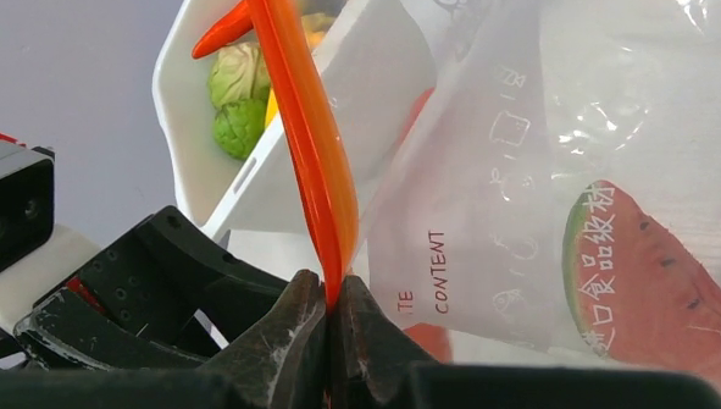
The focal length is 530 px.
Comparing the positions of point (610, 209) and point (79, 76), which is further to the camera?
point (79, 76)

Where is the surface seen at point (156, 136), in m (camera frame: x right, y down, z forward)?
(-0.276, -0.092, 0.704)

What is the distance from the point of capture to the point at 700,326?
0.30 meters

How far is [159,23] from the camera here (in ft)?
2.29

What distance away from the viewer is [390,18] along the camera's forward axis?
0.38 m

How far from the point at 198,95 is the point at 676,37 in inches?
19.67

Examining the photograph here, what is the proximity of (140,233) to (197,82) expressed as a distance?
45.3 centimetres

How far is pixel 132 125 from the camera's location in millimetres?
686

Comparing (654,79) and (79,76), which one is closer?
(654,79)

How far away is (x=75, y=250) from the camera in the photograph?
0.23m

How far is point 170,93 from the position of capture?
0.63m

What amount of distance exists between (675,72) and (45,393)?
15.48 inches

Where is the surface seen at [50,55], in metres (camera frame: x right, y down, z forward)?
(-0.381, -0.183, 0.633)

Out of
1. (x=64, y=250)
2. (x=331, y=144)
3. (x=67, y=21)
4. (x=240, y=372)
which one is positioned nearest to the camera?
(x=240, y=372)

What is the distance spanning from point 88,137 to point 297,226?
0.33m

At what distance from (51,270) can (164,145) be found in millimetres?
526

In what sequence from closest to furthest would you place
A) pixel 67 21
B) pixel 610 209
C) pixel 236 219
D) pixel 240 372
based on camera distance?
pixel 240 372 → pixel 610 209 → pixel 236 219 → pixel 67 21

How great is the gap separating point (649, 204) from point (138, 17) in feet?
2.09

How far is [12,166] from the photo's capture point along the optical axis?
19.6 cm

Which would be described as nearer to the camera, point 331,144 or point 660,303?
point 331,144

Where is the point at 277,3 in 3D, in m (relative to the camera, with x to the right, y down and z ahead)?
(-0.018, -0.044, 0.117)

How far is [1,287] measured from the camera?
0.643 feet

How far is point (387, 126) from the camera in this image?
1.409 feet
